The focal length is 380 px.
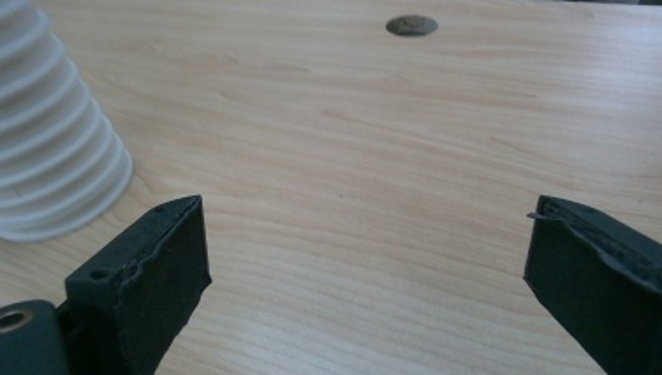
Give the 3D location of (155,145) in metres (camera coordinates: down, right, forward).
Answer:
(-0.030, -0.123, 0.269)

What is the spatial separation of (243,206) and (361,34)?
226mm

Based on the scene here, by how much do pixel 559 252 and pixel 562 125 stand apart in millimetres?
203

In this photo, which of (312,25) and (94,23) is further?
(94,23)

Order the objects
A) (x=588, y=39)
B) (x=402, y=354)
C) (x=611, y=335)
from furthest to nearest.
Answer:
(x=588, y=39) > (x=402, y=354) > (x=611, y=335)

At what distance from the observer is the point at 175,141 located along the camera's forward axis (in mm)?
271

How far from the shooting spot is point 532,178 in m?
0.218

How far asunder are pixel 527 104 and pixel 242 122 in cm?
20.3

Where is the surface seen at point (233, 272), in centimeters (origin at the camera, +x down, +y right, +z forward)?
(4.2, -4.9, 19.2)

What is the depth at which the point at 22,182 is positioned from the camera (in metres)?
0.190

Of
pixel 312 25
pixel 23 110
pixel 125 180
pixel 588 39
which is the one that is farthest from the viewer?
pixel 312 25

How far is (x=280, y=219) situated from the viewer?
21.3 centimetres

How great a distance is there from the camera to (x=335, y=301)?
0.175 metres

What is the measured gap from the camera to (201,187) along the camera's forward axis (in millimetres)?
236

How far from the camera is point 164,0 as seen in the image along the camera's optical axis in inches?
18.72

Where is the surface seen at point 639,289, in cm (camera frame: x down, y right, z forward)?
(1.7, 5.1, 6.3)

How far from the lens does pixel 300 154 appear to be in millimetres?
250

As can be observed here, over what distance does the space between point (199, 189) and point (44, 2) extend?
1.561 feet

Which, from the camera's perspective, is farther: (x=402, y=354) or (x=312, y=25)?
(x=312, y=25)

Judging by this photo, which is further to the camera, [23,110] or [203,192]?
[203,192]

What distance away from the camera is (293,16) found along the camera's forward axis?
408 millimetres

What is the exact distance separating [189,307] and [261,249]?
0.114 metres
